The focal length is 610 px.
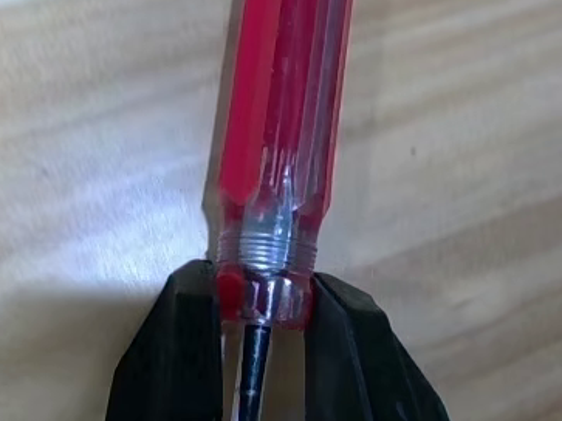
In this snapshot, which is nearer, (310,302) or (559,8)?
(310,302)

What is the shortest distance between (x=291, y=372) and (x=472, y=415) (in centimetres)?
4.5

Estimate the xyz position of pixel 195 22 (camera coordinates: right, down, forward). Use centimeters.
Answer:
(-2.2, -4.7, 15.8)

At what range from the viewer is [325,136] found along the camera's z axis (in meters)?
0.121

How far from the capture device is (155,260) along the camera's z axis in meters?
0.142

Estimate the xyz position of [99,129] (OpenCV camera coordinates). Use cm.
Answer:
(-4.4, -2.0, 14.7)

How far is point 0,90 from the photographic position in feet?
0.477

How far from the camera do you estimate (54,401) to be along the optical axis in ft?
0.426

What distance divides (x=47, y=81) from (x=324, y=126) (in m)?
0.072

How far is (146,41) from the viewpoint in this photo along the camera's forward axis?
0.155 m

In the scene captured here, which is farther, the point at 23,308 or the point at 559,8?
the point at 559,8

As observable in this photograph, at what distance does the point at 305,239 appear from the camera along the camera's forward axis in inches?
4.66

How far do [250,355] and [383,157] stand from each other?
0.066 metres

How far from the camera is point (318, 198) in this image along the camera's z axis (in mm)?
119

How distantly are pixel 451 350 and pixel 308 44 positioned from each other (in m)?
0.079

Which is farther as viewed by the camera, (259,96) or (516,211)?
(516,211)

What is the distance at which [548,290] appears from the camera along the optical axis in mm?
156

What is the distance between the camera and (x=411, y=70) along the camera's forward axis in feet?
0.543

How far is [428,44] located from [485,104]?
0.022 m

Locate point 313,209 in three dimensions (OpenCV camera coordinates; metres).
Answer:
(0.006, 0.000, 0.119)

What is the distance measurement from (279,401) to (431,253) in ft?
0.172
